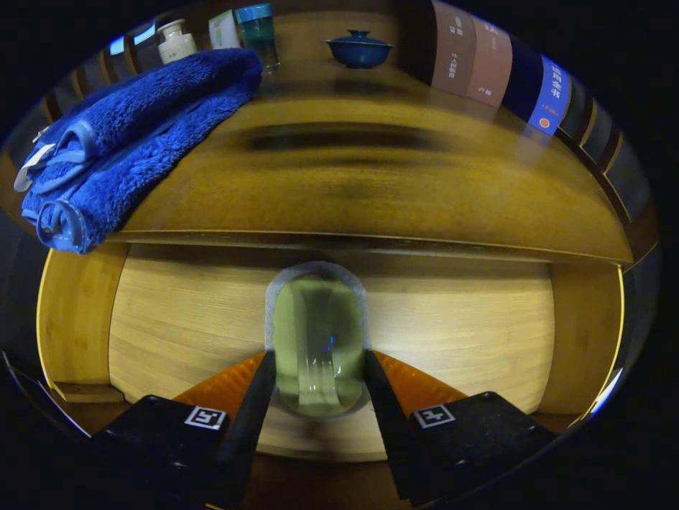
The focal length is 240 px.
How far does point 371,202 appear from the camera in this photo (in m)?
0.079

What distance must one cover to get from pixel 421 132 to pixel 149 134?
13.6 cm

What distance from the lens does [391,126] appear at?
105 mm

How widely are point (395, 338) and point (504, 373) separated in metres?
0.127

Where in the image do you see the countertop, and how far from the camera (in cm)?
(373,189), 8.2 cm

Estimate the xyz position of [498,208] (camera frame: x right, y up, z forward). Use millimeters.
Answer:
(66, 22, 80)

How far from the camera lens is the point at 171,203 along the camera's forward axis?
8.0 centimetres

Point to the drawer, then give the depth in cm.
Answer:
[201,319], 17.2 cm

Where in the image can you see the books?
[489,67]

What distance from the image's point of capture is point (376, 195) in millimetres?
81

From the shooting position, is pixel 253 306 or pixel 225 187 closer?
pixel 225 187

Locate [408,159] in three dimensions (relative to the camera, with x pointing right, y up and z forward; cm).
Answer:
(3.0, 4.7, 9.1)

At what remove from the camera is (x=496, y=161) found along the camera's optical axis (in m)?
0.096

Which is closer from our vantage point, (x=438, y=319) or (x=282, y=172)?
(x=282, y=172)

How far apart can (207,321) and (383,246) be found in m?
0.174

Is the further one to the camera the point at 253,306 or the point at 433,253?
the point at 253,306

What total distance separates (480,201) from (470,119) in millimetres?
99

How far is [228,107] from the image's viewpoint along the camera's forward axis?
0.355 ft

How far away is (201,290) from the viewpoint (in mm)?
184

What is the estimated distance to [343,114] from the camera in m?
0.111
